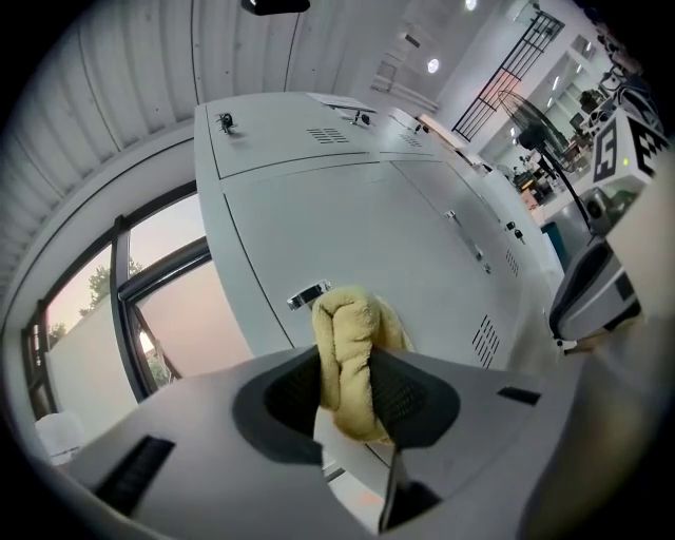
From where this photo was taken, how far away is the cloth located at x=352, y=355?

3.2 in.

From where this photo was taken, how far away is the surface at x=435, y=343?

6.0 in.

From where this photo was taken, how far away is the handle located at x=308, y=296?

5.3 in.

